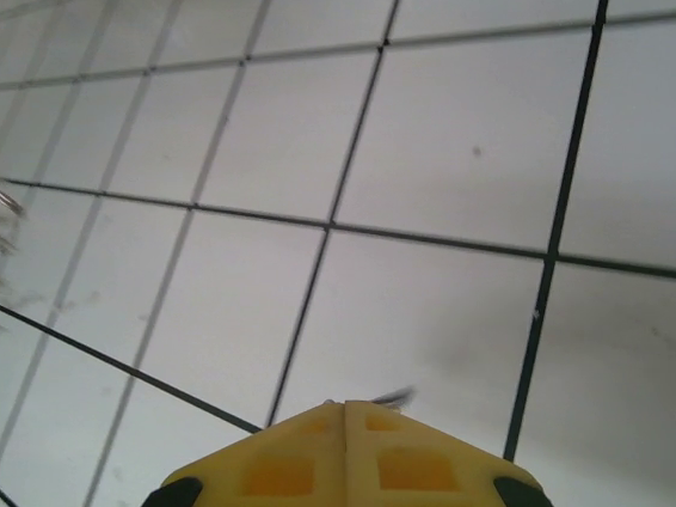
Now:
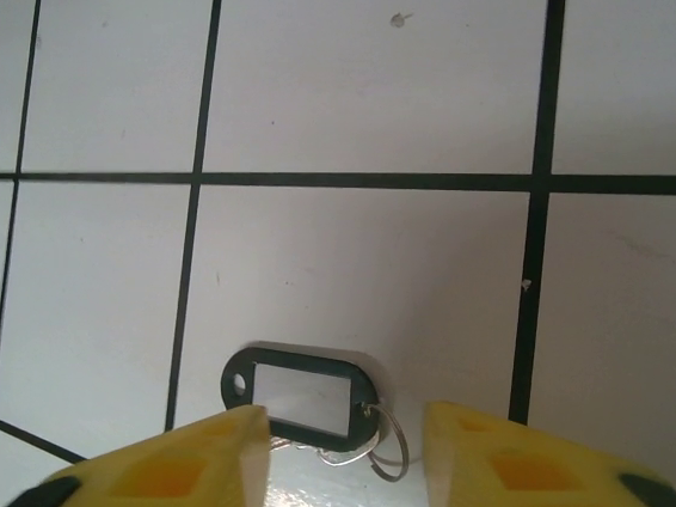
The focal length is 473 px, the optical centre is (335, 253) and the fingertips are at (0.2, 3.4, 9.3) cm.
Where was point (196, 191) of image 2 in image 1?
[326, 235]
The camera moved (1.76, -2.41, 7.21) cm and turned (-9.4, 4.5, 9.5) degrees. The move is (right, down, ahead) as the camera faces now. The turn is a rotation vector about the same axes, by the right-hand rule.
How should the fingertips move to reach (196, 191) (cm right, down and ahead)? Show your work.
Same point in image 1: (326, 235)
Lens distortion: small
Without the rotation = (326, 235) rotated by (9.4, -4.5, -9.5) degrees = (279, 161)
Disparity in x = 279 - 196 = 83 px
Pixels from centre = 279 - 335 = -56 px
Depth = (focal length * move right - pixels from centre * move ahead) / disparity = (473 * 1.76 - (-56) * 7.21) / 83 = (832.48 - (-403.76)) / 83 = 1236.24 / 83 = 14.9 cm
Right of the camera = (x - centre x) * depth / focal length = (196 - 335) * 14.9 / 473 = -4.4 cm
Down from the camera = (y - centre y) * depth / focal length = (191 - 253) * 14.9 / 473 = -2.0 cm
Offset = (right, down, depth) - fingertips = (-4.4, -2.0, 14.9) - (0.2, 3.4, 9.3) = (-4.6, -5.4, 5.6) cm
Between the fingers? no
